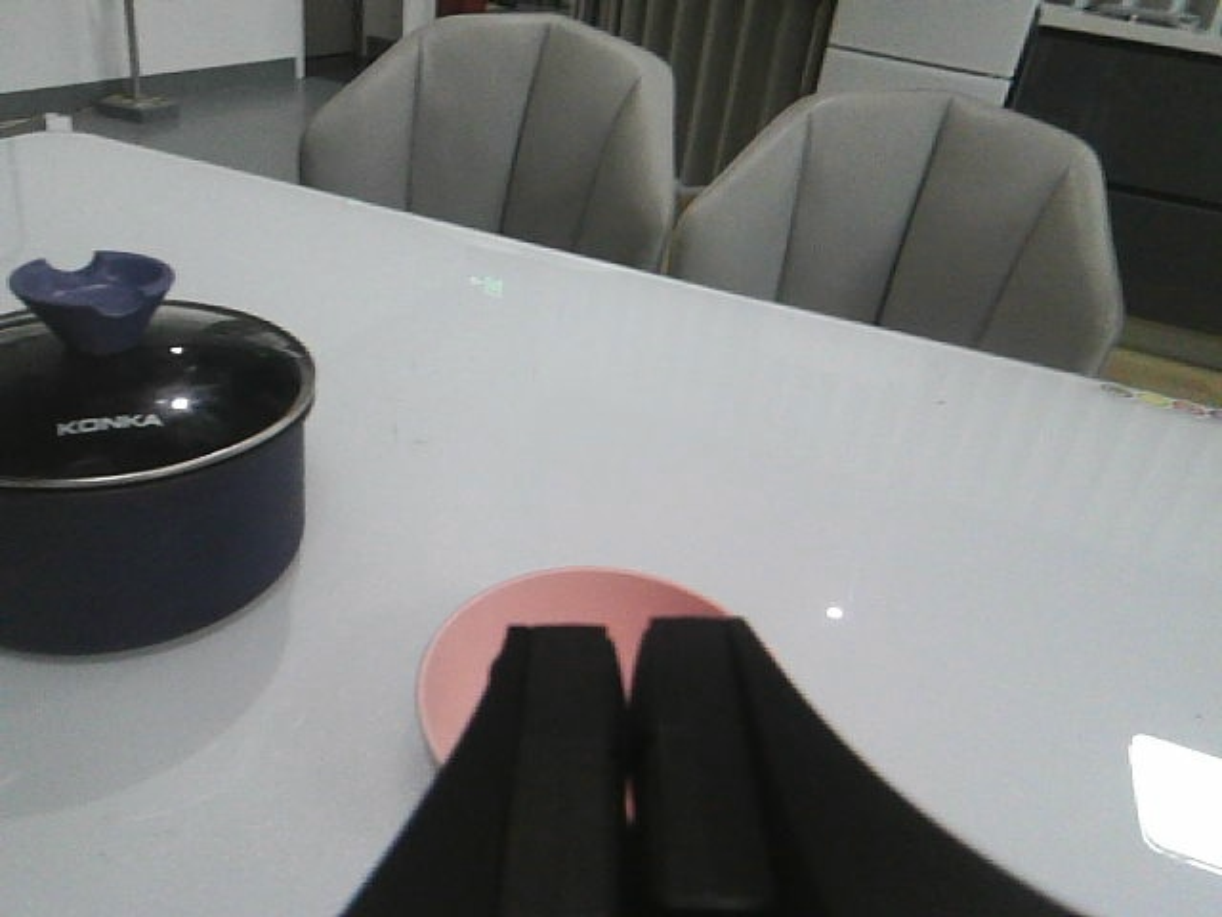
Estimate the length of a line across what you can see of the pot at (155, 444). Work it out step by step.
Actual span ≈ 16.2 cm
Edge pixels: (156, 262), (156, 640)
Span in pixels = 640 - 262 = 378 px
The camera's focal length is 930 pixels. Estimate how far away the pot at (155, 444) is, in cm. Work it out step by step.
Depth = focal length * actual span / span in pixels = 930 * 16.2 / 378 = 39.9 cm
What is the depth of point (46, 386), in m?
0.391
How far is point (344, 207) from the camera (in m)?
0.952
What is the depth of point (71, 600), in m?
0.368
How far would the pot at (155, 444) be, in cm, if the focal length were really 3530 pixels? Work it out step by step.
Depth = focal length * actual span / span in pixels = 3530 * 16.2 / 378 = 151.3 cm
